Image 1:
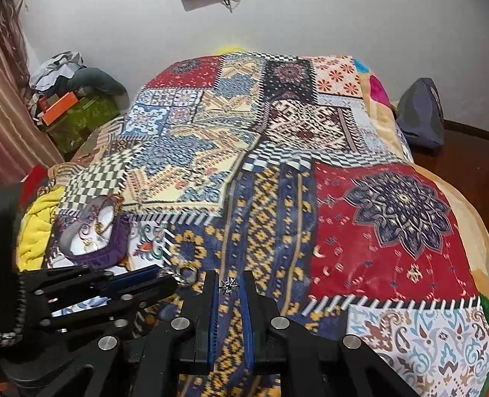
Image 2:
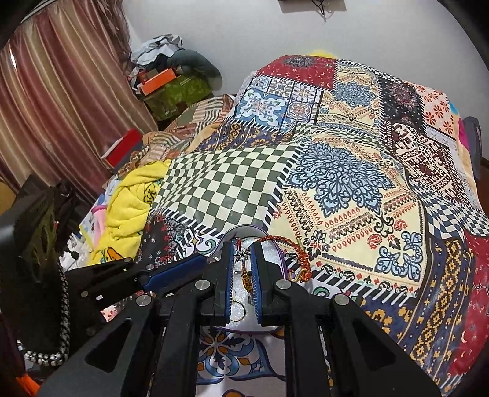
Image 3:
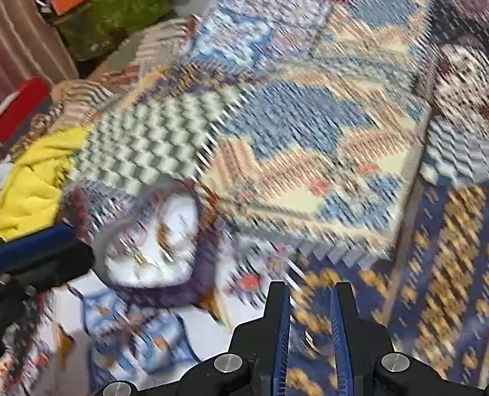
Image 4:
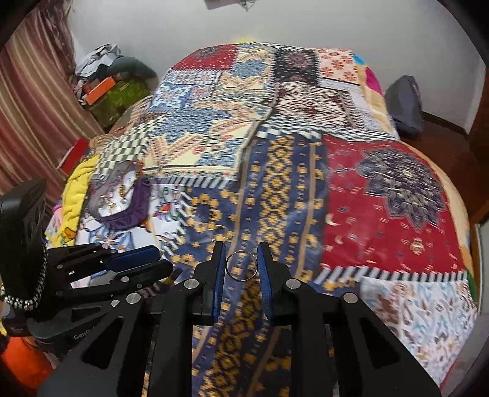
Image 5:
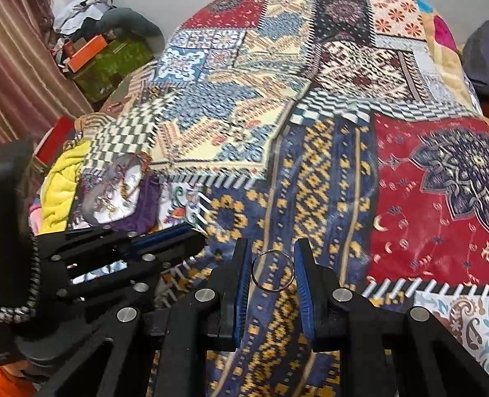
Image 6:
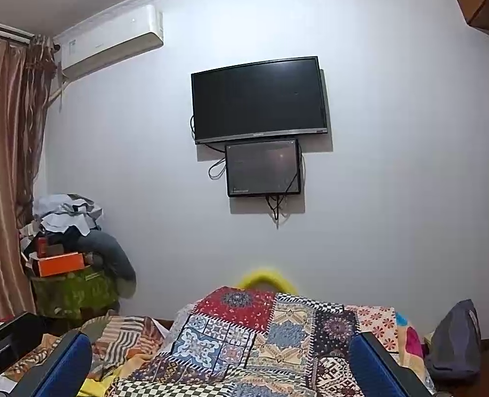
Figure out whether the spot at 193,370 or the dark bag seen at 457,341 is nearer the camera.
The spot at 193,370.
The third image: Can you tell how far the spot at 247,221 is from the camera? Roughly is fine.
27 cm.
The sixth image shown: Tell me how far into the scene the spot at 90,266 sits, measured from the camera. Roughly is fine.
167 cm.
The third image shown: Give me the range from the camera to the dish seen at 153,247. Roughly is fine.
26 cm.
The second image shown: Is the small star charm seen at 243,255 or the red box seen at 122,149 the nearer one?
The small star charm.
